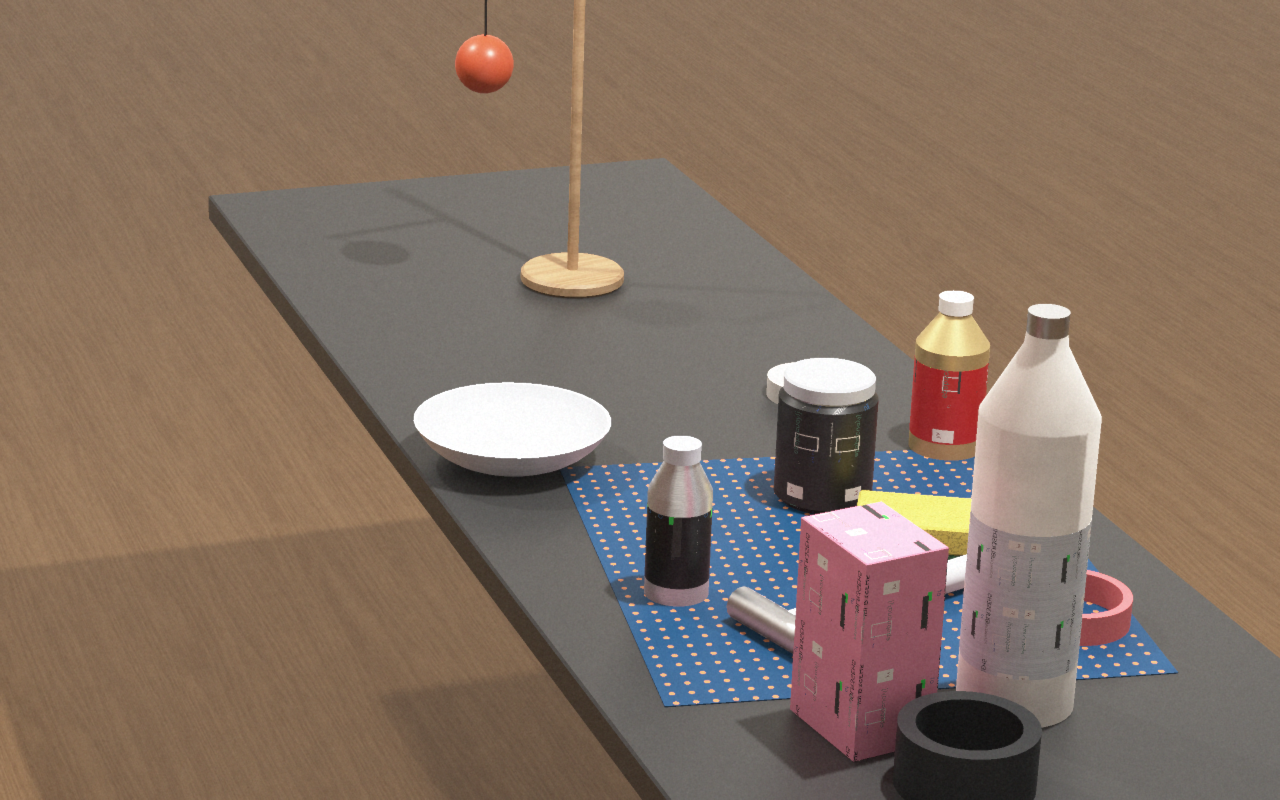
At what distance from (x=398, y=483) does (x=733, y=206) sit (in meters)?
1.377

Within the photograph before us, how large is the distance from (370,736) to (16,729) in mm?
415

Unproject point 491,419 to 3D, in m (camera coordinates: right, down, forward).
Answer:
(-0.133, 0.017, 2.712)

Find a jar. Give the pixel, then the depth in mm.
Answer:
(825,434), 2539 mm

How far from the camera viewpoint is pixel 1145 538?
4.177 meters

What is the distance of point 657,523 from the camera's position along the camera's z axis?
238.0cm

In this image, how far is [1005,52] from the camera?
6.485 meters

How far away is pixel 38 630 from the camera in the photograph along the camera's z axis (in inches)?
149.81

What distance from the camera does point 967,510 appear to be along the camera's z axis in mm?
2517

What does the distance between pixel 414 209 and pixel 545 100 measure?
9.107 ft

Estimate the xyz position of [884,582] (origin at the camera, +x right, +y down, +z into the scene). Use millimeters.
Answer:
(171, 128, 2128)

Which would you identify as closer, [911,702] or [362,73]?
[911,702]

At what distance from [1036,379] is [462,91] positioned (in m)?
4.025

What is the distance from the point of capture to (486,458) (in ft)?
8.443

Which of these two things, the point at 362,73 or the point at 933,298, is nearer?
the point at 933,298

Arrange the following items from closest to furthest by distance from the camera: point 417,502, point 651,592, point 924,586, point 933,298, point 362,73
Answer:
point 924,586
point 651,592
point 417,502
point 933,298
point 362,73

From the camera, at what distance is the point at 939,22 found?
21.973ft

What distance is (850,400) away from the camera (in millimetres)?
2535
